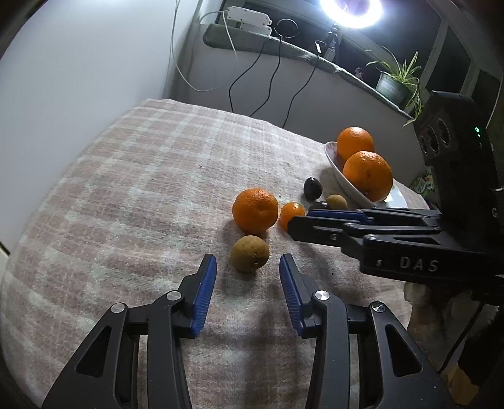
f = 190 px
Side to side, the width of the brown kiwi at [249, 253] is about 2.8 centimeters.
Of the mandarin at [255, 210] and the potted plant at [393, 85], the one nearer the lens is the mandarin.
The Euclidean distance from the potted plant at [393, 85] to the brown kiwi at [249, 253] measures 85.9 centimeters.
